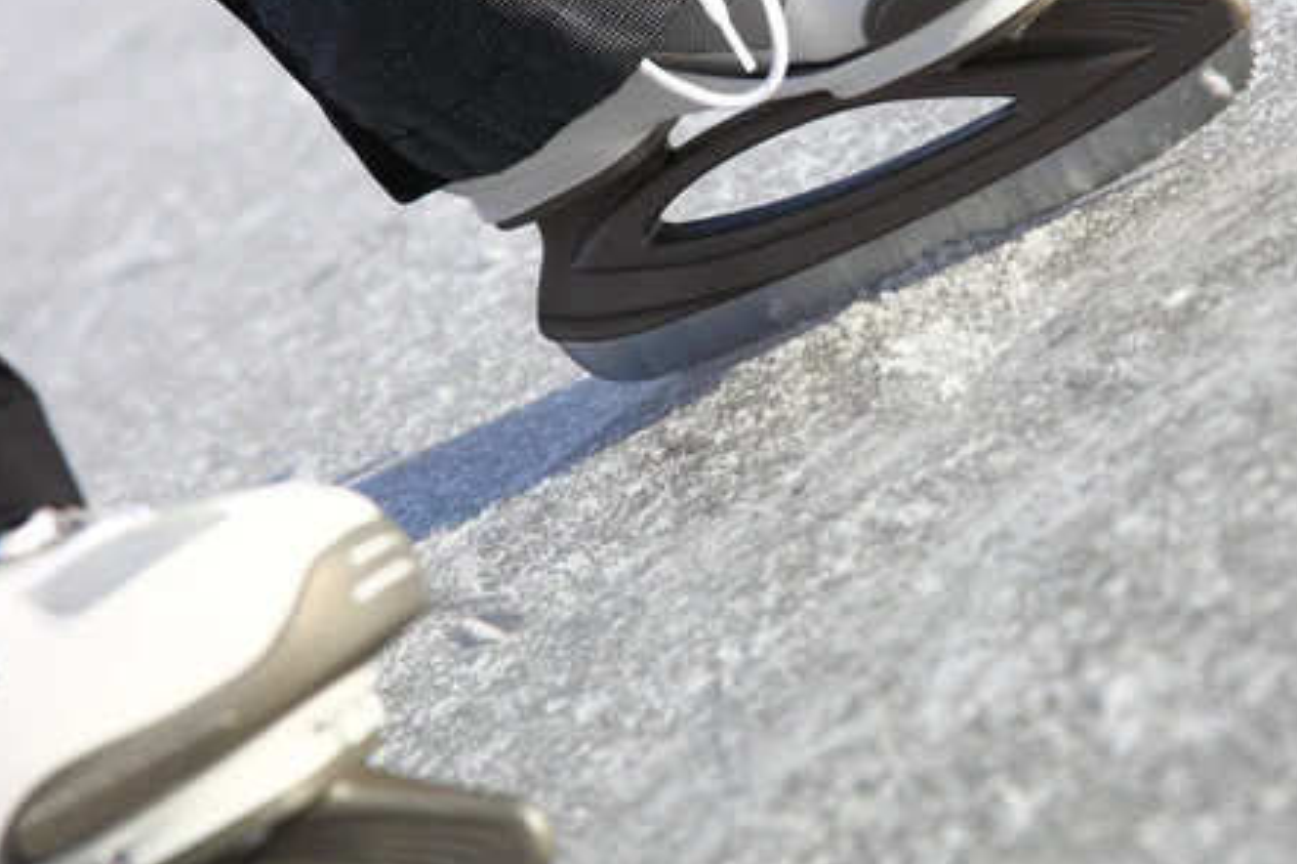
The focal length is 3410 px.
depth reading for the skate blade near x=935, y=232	1.31 m
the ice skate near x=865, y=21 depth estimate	1.24 m
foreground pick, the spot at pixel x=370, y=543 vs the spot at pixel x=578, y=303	the spot at pixel x=370, y=543
